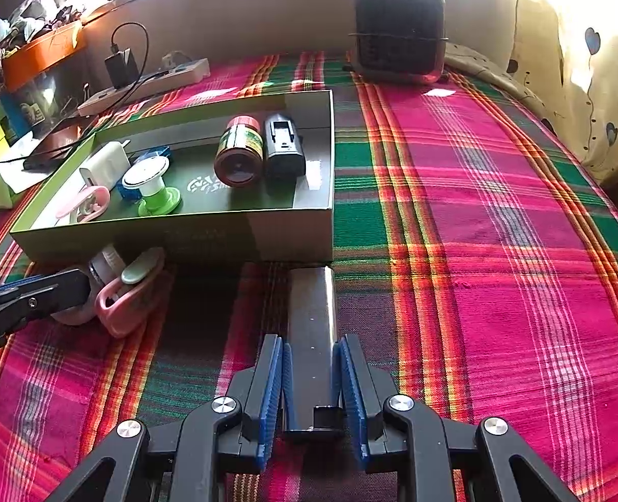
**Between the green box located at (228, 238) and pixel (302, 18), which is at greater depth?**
pixel (302, 18)

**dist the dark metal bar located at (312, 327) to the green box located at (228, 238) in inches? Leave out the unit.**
2.4

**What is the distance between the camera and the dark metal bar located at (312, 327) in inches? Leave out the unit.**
4.9

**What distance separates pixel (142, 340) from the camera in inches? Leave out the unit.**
5.4

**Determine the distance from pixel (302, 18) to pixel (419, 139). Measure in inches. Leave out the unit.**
16.2

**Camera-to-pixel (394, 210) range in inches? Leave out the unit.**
7.2

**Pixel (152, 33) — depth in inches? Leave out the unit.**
19.0

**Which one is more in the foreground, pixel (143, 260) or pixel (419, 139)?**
pixel (143, 260)

